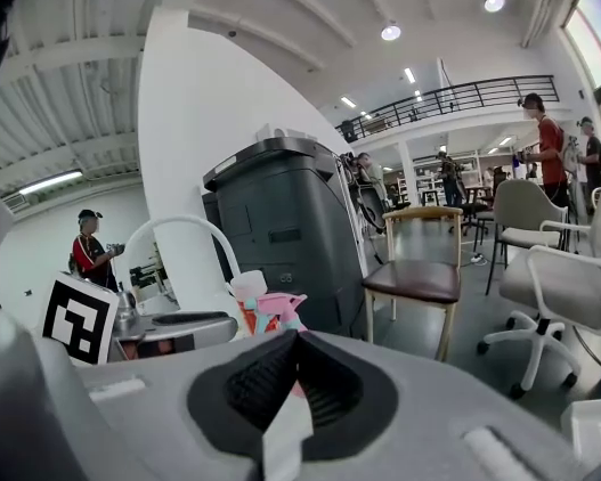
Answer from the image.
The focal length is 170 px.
how far apart the point at x=171, y=245 and the point at x=159, y=300
A) 45.1cm
B) 188.0cm
C) 92.1cm
Answer: A)
Need depth of the point at x=208, y=261 from the camera.
A) 140.5cm
B) 73.7cm
Answer: B)
Determine whether the point at x=236, y=161 is positioned farther from the camera than the point at x=159, y=300.
A) Yes
B) No
Answer: B)
In this picture, how far from the camera is the point at x=432, y=287?
A) 17.2cm
B) 56.2cm
C) 31.1cm
D) 9.5cm
Answer: B)
Distance from camera to the point at x=292, y=292: does it exceed 30cm?
A) No
B) Yes
Answer: B)
Check whether the distance from the camera to the point at x=171, y=245 exceeds 100cm.
A) No
B) Yes
Answer: A)
